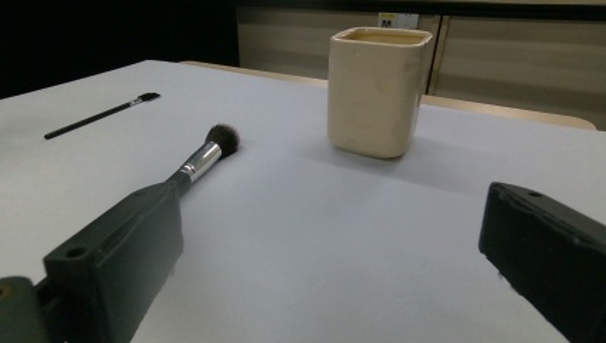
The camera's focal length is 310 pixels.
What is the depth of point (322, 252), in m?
0.210
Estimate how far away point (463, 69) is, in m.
1.371
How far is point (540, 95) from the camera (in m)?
1.277
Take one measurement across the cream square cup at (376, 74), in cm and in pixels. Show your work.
Actual span ≈ 13.2 cm
Opposite edges: (368, 156), (382, 28)
Span in the image = √((382 − 368)² + (156 − 28)²) = 129 px
